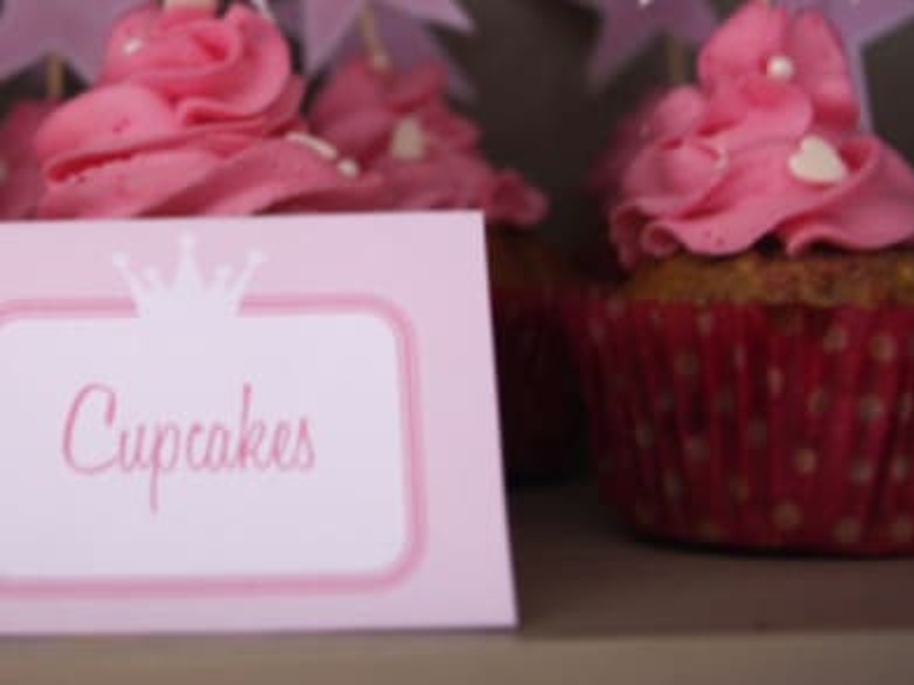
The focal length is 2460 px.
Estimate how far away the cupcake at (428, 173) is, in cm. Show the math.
Edges: (343, 61), (574, 465)
Real size ≈ 9.5 cm
Apparent size = √((574 - 343)² + (465 - 61)²) = 465 px
Distance from the camera = focal length · real size / apparent size = 2460 · 9.5 / 465 = 50.3 cm
